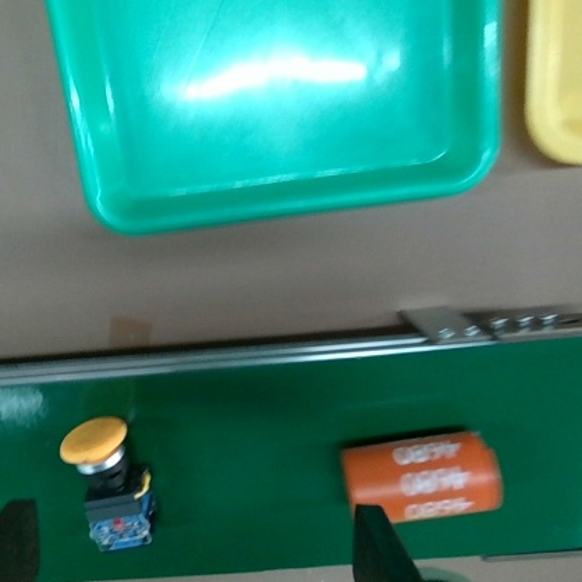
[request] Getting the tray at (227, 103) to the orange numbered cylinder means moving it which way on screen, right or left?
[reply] Right.
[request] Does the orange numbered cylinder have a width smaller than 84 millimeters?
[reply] Yep.
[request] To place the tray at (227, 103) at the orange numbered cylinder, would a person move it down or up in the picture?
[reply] Down.
